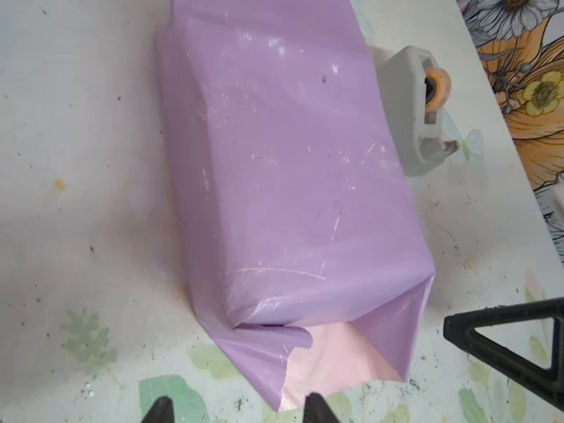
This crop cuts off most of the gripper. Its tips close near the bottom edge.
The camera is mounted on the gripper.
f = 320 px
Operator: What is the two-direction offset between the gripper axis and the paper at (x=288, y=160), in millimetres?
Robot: Right: 26 mm, then up: 48 mm
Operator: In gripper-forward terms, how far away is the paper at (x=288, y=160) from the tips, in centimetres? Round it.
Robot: 10 cm
